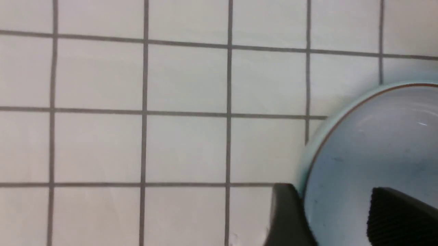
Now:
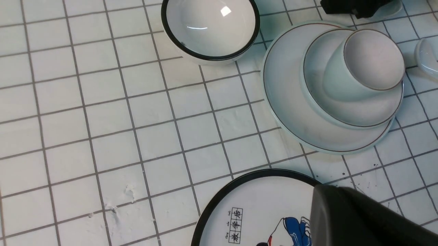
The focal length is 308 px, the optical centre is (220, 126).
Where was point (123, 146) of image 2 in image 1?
[283, 144]
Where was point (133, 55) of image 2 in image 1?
out of view
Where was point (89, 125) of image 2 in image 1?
[233, 88]
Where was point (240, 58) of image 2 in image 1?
out of view
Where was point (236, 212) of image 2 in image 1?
out of view
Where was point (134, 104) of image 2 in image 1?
[321, 66]
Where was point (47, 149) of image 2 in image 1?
[149, 113]
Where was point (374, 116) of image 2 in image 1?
out of view
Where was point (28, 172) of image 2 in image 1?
[109, 150]
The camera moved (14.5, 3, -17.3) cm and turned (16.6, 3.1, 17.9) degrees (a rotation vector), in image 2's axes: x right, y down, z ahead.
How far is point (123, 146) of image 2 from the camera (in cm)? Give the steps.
Match in image 1: (283, 144)
Lens distortion: small
Corrected for the turn = (283, 144) rotated by (-16.6, -3.1, -17.9) degrees = (286, 216)
Shift in x = 286 − 123 = 163 px
Pixels from centre = 286 − 220 = 66 px
Depth = (focal length × move right − pixels from centre × move ahead) / shift = (308 × 14.5 − 66 × (-17.3)) / 163 = (4466 − (-1141.8)) / 163 = 5607.8 / 163 = 34.4 cm
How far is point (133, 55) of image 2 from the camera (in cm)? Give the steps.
Match in image 1: out of view, so can't triangulate
Depth ≈ 38.1 cm
